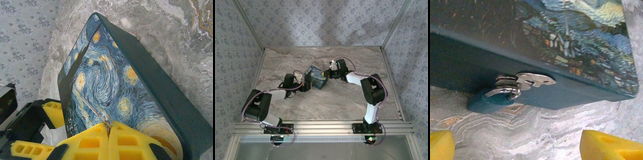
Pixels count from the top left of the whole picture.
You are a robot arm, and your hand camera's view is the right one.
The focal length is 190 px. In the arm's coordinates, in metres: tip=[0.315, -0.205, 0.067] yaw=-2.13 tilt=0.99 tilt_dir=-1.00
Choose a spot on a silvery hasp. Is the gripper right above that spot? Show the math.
Silvery hasp: at (524, 81)
Spot straight below the gripper: (476, 144)
Error right in the image ~ 0.002 m
Error up in the image ~ 0.029 m
Image right, in the arm's axes = (cos(yaw), sin(yaw)) = (cos(-2.13), sin(-2.13)) = (-0.531, -0.848)
Image up, in the arm's axes = (-sin(yaw), cos(yaw)) = (0.848, -0.531)
Move = error right * image right + error up * image up = 0.002 * (-0.531, -0.848) + 0.029 * (0.848, -0.531) = (0.024, -0.017) m
Target = tip + move = (0.315, -0.205) + (0.024, -0.017) = (0.339, -0.222) m
Length of the move = sqrt(0.024**2 + (-0.017)**2) = 0.029 m
Lined up (within 0.02 m)? 0.029 >= 0.02, so no
